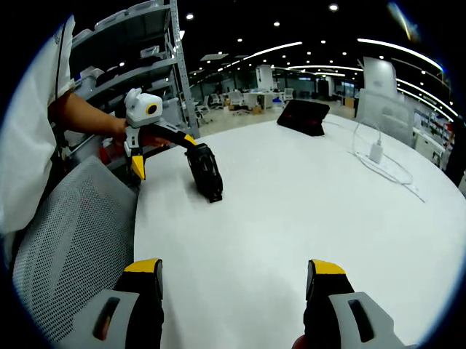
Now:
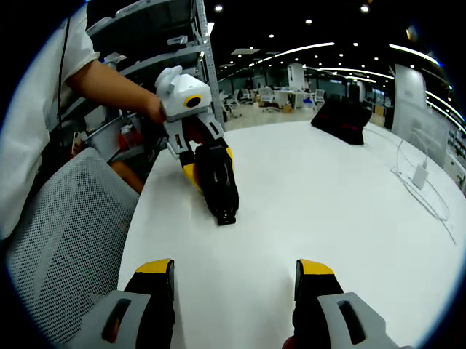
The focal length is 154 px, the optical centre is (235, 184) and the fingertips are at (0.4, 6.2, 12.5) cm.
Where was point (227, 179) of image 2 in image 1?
[213, 169]
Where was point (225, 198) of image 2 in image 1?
[212, 183]
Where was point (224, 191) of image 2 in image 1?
[212, 178]
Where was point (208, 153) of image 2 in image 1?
[198, 152]
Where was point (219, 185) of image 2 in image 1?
[208, 173]
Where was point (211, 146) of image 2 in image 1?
[198, 146]
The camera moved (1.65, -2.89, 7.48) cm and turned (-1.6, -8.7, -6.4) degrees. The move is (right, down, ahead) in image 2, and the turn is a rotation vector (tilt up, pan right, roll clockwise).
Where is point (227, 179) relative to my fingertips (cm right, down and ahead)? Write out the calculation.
Same point in image 1: (213, 169)
Lens distortion: small
Without the rotation = (213, 169) rotated by (1.6, 8.7, 6.4) degrees = (238, 164)
Shift in y = 164 - 179 = -15 px
Pixels from centre = 164 - 184 = -20 px
Depth = (focal length * move down - pixels from centre * move ahead) / shift = (154 * (-2.89) - (-20) * 7.48) / (-15) = (-445.06 - (-149.6)) / (-15) = -295.46 / (-15) = 19.7 cm
Right of the camera = (x - centre x) * depth / focal length = (227 - 235) * 19.7 / 154 = -1.0 cm
Down from the camera = (y - centre y) * depth / focal length = (179 - 184) * 19.7 / 154 = -0.6 cm
Offset = (right, down, depth) - fingertips = (-1.0, -0.6, 19.7) - (0.4, 6.2, 12.5) = (-1.4, -6.8, 7.2) cm
Would the fingertips close on that exact spot? no
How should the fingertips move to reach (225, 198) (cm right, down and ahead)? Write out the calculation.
Same point in image 1: (212, 183)
Lens distortion: small
Without the rotation = (212, 183) rotated by (1.6, 8.7, 6.4) degrees = (236, 177)
Shift in y = 177 - 198 = -21 px
Pixels from centre = 177 - 184 = -7 px
Depth = (focal length * move down - pixels from centre * move ahead) / shift = (154 * (-2.89) - (-7) * 7.48) / (-21) = (-445.06 - (-52.36)) / (-21) = -392.7 / (-21) = 18.7 cm
Right of the camera = (x - centre x) * depth / focal length = (225 - 235) * 18.7 / 154 = -1.2 cm
Down from the camera = (y - centre y) * depth / focal length = (198 - 184) * 18.7 / 154 = 1.7 cm
Offset = (right, down, depth) - fingertips = (-1.2, 1.7, 18.7) - (0.4, 6.2, 12.5) = (-1.6, -4.5, 6.2) cm
Would the fingertips close on that exact spot? no
